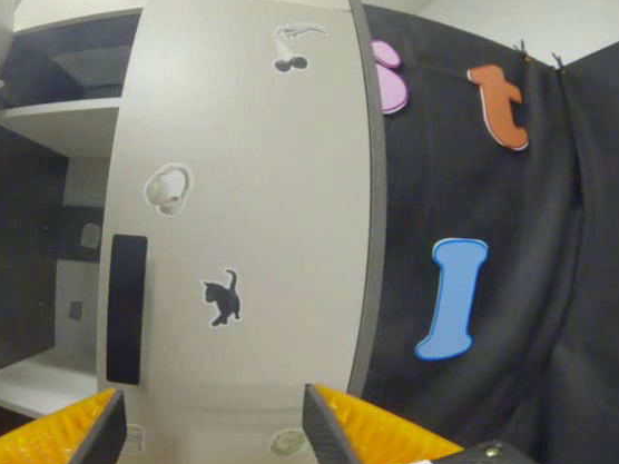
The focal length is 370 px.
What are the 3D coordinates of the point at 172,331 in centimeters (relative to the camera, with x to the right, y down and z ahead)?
(-11.6, 9.9, 28.1)

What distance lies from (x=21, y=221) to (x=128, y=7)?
0.411m

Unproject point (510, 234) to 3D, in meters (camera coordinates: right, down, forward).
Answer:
(0.506, 0.001, 0.788)

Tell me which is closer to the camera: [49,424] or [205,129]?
[49,424]

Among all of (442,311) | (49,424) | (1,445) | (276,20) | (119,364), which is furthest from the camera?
(442,311)

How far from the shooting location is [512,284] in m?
0.787

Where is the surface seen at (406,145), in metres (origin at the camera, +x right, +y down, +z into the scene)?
(0.227, -0.216, 0.765)

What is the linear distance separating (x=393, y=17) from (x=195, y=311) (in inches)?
37.36

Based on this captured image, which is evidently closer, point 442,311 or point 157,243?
point 157,243

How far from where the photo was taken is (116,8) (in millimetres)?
338

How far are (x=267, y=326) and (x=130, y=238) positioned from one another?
14.9 centimetres

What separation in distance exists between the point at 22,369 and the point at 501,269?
40.46 inches

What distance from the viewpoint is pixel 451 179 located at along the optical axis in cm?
77.5

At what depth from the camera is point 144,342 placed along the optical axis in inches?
10.78

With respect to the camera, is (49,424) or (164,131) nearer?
(49,424)

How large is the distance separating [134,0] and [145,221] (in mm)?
364

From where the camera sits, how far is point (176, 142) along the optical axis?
0.296 m

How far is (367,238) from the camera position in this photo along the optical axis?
33.3cm

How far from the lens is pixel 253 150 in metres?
0.311

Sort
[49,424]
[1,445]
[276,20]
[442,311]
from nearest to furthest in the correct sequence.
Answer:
[1,445]
[49,424]
[276,20]
[442,311]

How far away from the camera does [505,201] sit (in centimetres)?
78.8

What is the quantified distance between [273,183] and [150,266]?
0.136 metres

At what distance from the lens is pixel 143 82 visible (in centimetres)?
29.4
